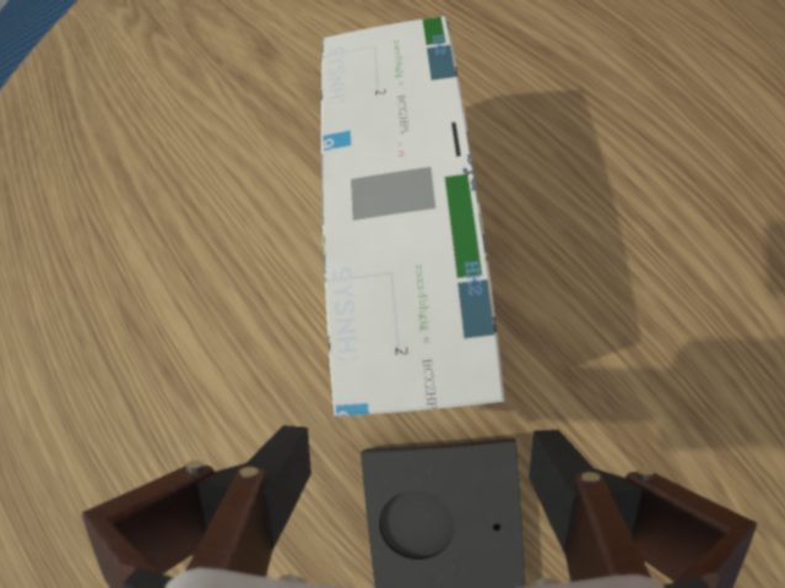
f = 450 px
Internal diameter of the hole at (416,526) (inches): 1.4
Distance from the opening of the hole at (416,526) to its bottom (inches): 0.2
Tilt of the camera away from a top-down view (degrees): 16
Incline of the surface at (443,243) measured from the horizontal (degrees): 0
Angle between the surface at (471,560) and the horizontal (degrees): 0
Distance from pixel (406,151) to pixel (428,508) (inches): 6.2
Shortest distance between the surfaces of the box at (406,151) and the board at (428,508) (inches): 0.9
